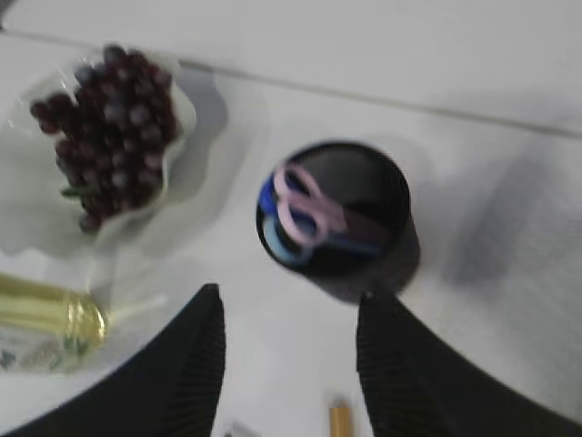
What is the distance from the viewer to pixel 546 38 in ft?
1.131

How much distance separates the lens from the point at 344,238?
0.883 ft

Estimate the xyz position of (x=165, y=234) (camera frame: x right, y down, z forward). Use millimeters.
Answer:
(-110, 29, 388)

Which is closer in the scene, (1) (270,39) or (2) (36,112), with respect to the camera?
(2) (36,112)

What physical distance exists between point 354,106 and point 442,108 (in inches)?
2.82

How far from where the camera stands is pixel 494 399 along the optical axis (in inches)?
2.67

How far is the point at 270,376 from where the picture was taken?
31.1 centimetres

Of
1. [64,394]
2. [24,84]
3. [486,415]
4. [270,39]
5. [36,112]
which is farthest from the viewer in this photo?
[24,84]

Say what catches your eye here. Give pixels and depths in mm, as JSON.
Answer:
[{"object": "pink-and-blue-handled scissors", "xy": [314, 214], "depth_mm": 246}]

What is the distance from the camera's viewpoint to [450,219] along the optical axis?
311mm

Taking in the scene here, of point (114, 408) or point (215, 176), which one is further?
point (215, 176)

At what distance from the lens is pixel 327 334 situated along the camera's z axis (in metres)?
0.308

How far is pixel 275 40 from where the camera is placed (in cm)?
44.3

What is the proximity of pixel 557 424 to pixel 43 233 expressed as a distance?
1.364 feet

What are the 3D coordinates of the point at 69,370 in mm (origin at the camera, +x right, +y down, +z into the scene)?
(-177, 135, 357)

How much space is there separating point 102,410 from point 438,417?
0.160 feet

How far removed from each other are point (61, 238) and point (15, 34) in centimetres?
38.8

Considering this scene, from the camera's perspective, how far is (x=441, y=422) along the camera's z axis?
6.2 centimetres
